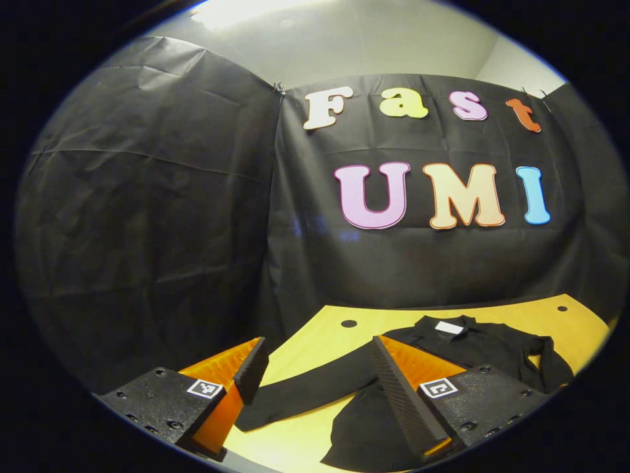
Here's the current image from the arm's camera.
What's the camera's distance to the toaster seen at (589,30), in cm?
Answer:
no toaster visible
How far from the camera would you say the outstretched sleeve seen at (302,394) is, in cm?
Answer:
28.3 centimeters
